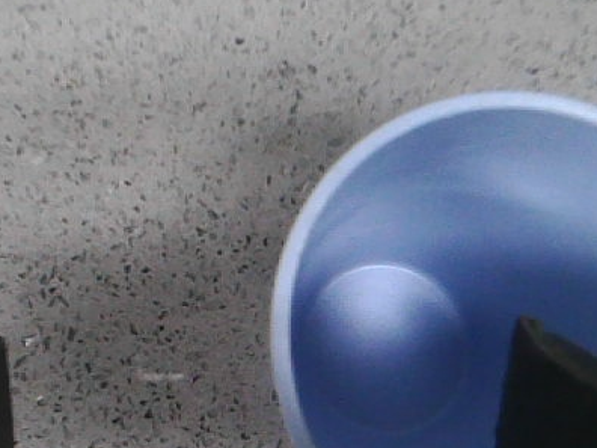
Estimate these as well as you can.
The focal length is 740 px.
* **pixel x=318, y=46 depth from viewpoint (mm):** 231
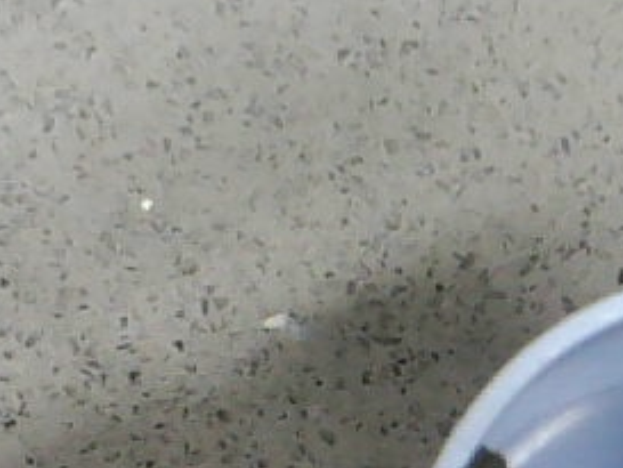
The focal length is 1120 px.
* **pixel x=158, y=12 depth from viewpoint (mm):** 247
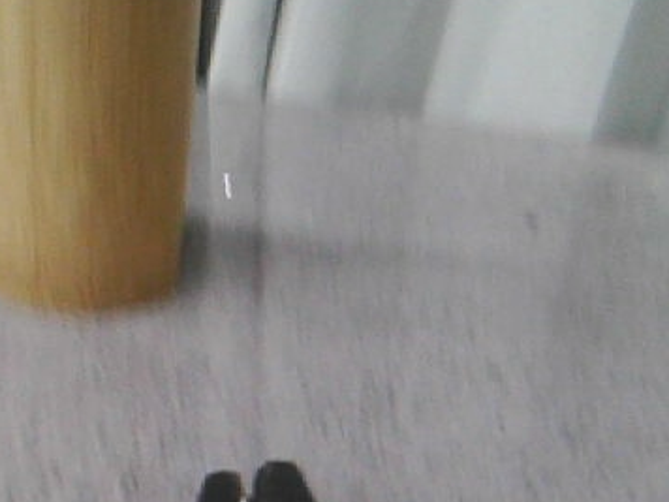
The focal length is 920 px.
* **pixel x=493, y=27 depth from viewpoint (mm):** 687
